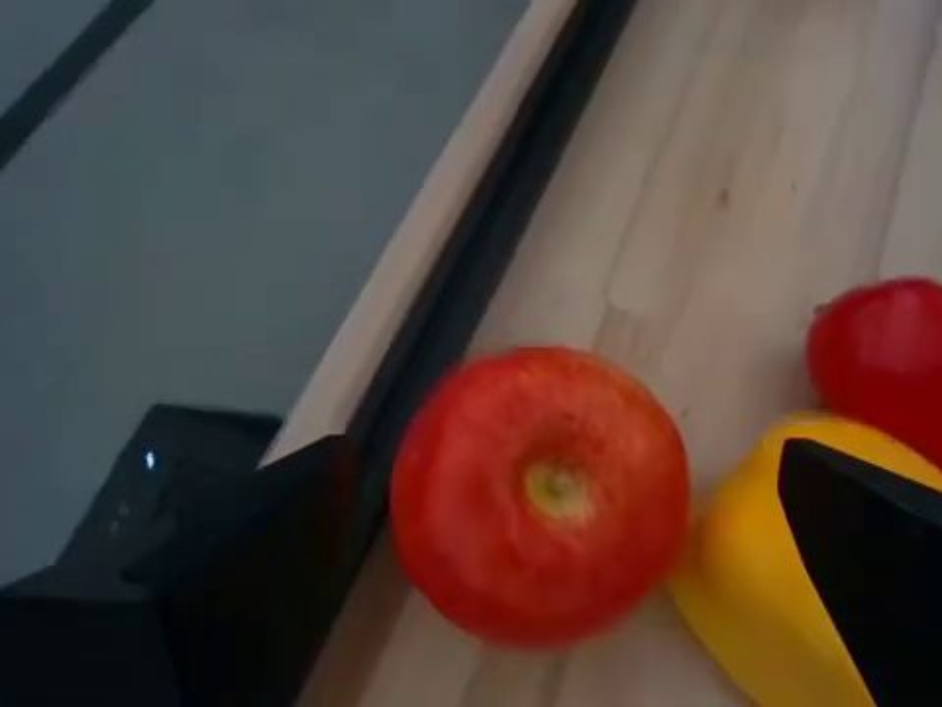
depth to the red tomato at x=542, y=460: 13 centimetres
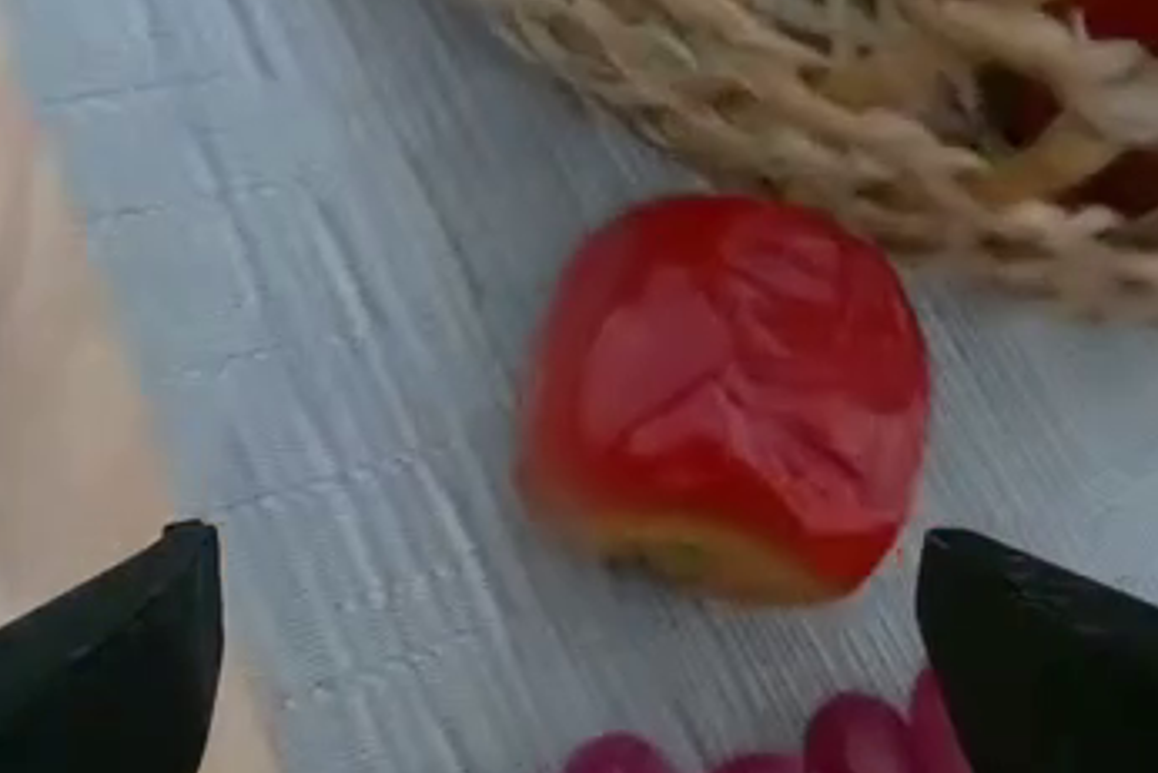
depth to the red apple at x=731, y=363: 14 centimetres
